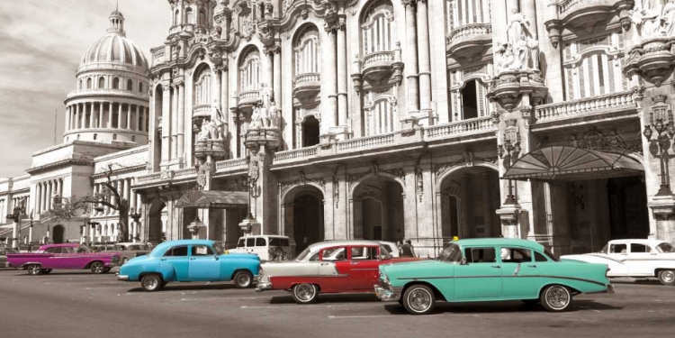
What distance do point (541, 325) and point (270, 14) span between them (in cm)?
3472

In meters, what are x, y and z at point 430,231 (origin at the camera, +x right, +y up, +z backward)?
(4.65, -3.10, -29.55)

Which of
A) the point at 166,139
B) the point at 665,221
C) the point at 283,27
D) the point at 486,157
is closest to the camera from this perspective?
the point at 665,221

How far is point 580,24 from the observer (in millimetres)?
27297

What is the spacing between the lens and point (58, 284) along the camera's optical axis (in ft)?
73.2

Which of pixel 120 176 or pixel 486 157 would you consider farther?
pixel 120 176

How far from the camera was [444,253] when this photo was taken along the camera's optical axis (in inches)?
521

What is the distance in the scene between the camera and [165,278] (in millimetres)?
19047

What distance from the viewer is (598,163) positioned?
2136 centimetres

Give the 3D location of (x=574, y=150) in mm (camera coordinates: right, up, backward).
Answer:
(8807, 702, -21969)

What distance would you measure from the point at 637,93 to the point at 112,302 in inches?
765

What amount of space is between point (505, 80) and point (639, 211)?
28.9ft

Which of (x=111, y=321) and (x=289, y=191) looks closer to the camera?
(x=111, y=321)

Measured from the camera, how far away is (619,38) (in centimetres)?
2647

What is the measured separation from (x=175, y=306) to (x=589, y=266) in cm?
982

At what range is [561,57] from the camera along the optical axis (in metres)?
28.0

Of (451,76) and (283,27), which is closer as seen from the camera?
(451,76)

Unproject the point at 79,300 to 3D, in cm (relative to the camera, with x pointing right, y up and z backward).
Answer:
(-706, -360, -1619)

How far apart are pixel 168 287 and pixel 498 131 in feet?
49.9

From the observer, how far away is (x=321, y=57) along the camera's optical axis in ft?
125

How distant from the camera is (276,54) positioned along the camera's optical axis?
41.3 m

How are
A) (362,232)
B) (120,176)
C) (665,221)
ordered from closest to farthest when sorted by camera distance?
1. (665,221)
2. (362,232)
3. (120,176)

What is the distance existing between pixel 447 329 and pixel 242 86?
1425 inches
